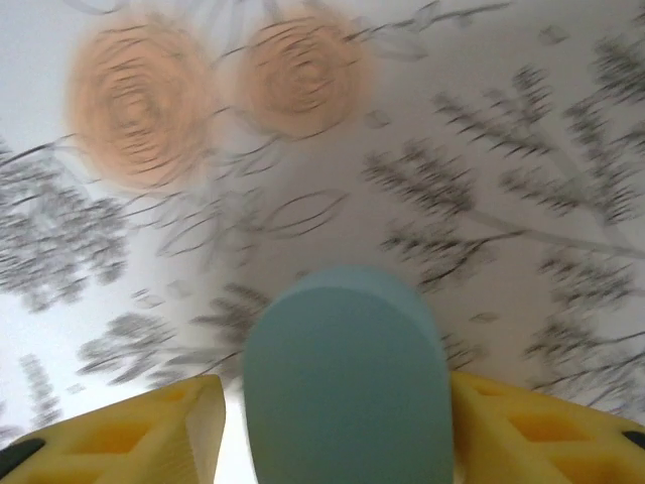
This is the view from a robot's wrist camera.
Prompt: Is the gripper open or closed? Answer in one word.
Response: Open

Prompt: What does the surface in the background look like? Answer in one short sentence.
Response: It is a pale surface printed with grey leaves and branches and round orange flowers.

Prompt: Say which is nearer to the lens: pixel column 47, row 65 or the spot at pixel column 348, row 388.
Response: the spot at pixel column 348, row 388

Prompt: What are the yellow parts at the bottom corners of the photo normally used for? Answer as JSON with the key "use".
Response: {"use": "gripping and holding objects"}

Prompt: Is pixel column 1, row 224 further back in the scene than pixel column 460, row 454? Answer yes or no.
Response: yes

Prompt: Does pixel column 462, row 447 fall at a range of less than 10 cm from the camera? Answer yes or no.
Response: yes

